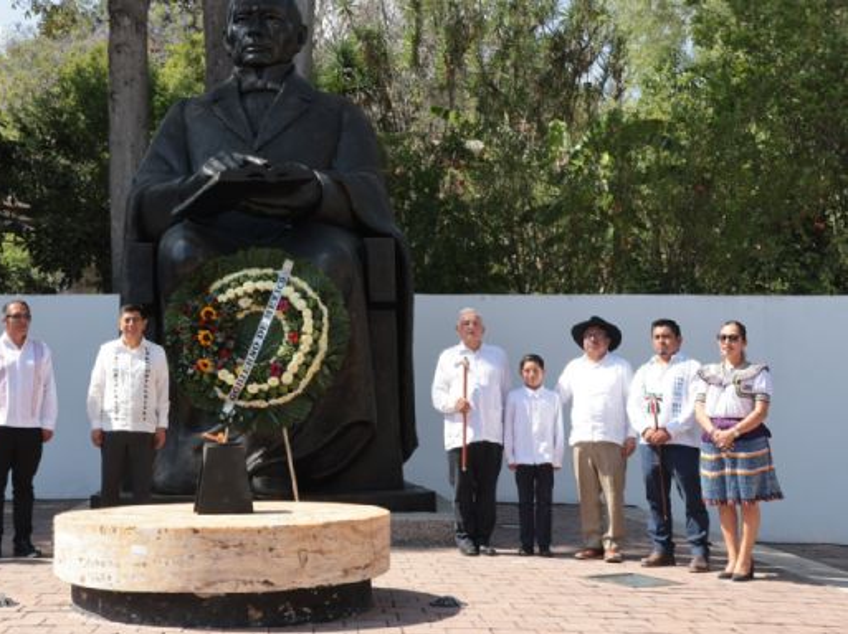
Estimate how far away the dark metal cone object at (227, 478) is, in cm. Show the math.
Opposite edges: (224, 442), (224, 514)
Actual size ≈ 33.1 cm
Size in pixels = 514 - 442 = 72 px
Focal length ≈ 1450 px
Depth = focal length × actual size / size in pixels = 1450 × 33.1 / 72 = 666.6 cm
